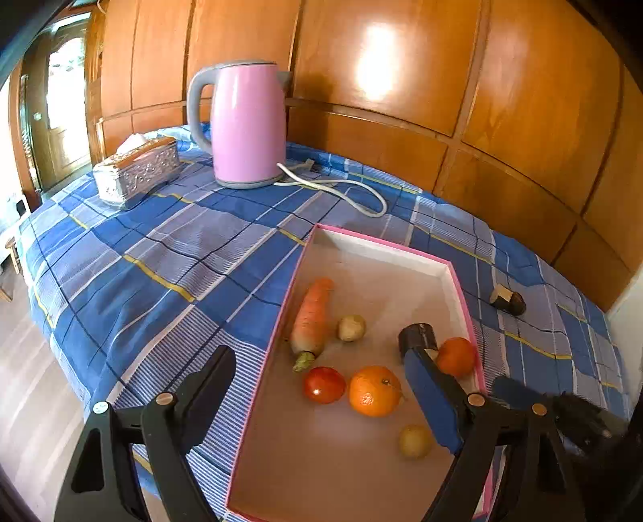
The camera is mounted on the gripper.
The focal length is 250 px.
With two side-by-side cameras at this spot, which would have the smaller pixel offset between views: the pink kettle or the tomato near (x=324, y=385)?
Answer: The pink kettle
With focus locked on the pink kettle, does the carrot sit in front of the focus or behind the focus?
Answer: In front of the focus
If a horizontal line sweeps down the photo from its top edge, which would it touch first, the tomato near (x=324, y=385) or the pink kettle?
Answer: The pink kettle
